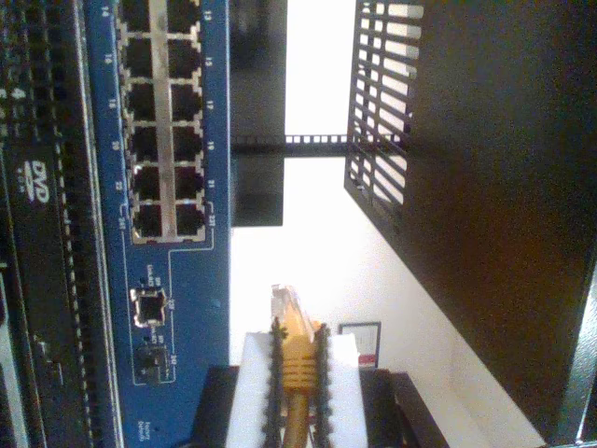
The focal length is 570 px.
What is the distance between the camera and the blue network switch at pixel (x=173, y=309) (cm)?
=> 22.0 centimeters
Which of the two, the spot at pixel (x=457, y=131) or the small single ports at pixel (x=150, y=306), is further from the camera?
=> The spot at pixel (x=457, y=131)
Check: the spot at pixel (x=141, y=256) nearer than 10 centimeters to camera? Reply YES or NO.
=> NO
Which is further off, the spot at pixel (x=330, y=305) or the spot at pixel (x=537, y=374)?
=> The spot at pixel (x=330, y=305)
How far is the spot at pixel (x=389, y=341) from me, looking through this camera (cm)?
=> 436.3 centimeters
